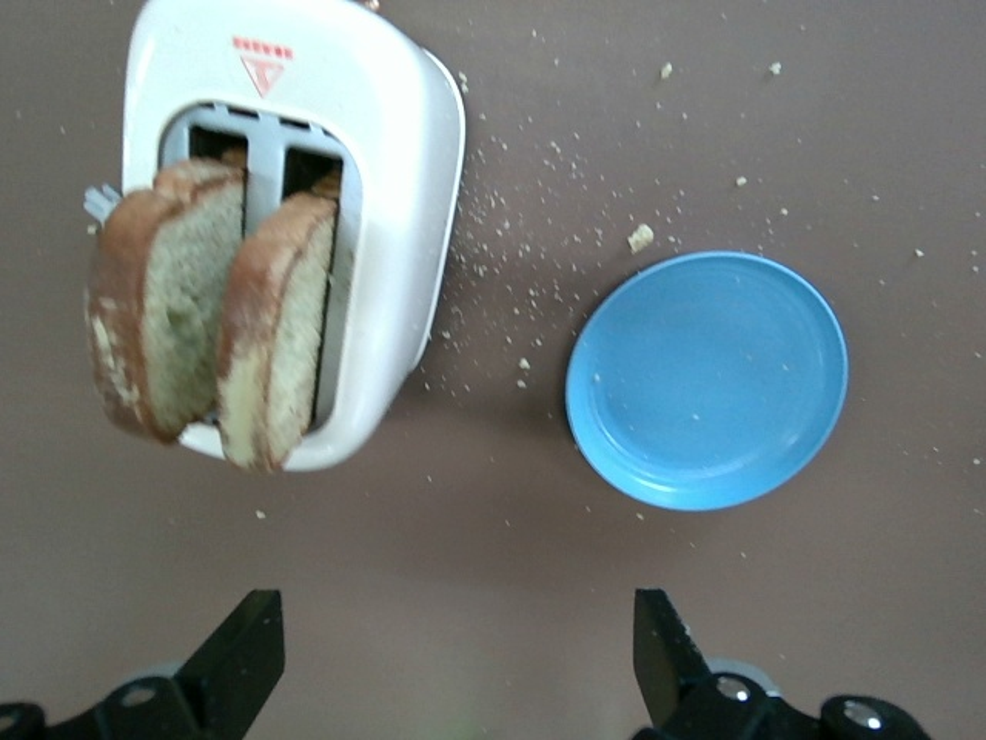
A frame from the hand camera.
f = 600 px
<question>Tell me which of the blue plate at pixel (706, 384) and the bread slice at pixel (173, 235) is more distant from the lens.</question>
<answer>The blue plate.</answer>
